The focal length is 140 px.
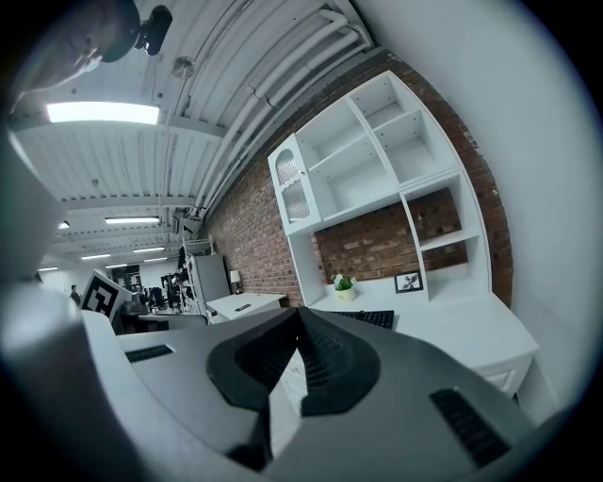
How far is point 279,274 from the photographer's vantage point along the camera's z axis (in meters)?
1.558

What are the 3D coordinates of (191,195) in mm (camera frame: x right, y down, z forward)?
(-2513, -1003, 2748)

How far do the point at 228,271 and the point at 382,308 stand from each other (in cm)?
267.6

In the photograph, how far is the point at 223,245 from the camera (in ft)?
8.577

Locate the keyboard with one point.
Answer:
(369, 318)

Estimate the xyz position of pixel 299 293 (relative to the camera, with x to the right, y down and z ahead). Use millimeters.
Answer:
(-19, 548, 1383)

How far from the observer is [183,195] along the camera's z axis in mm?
2614

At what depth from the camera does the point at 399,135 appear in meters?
0.574

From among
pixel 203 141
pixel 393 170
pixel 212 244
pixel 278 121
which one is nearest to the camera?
pixel 393 170

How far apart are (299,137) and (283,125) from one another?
770mm

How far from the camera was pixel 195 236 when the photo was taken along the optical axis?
3901 mm

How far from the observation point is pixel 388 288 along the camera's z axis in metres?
0.768

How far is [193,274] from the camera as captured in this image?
223.5 centimetres

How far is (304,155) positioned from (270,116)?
95.2 cm

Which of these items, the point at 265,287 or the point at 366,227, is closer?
the point at 366,227

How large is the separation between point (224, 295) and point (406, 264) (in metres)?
2.749

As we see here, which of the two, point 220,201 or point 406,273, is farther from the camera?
point 220,201

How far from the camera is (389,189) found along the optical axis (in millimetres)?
738
